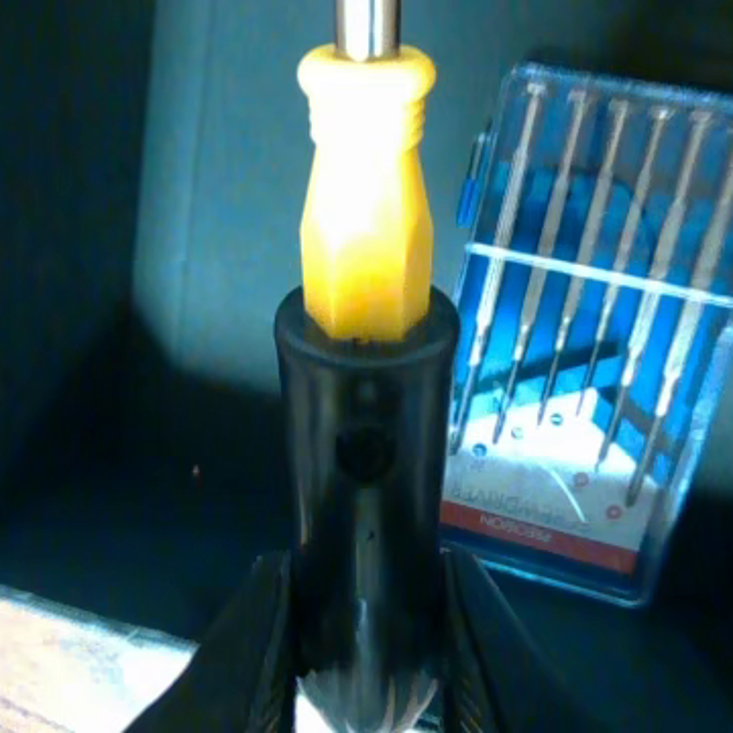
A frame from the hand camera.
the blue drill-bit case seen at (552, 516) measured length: 136 mm
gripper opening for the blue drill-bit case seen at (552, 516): 74 mm
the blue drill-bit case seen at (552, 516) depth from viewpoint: 193 mm
